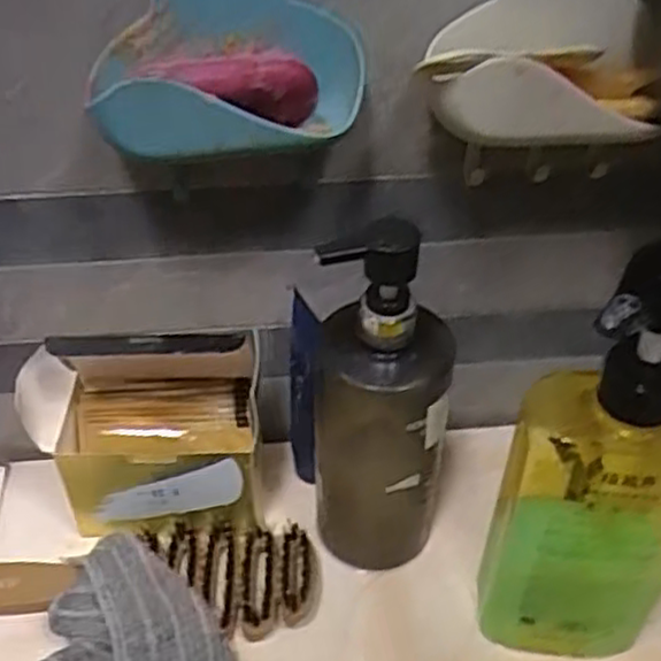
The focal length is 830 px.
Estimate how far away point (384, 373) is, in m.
0.40
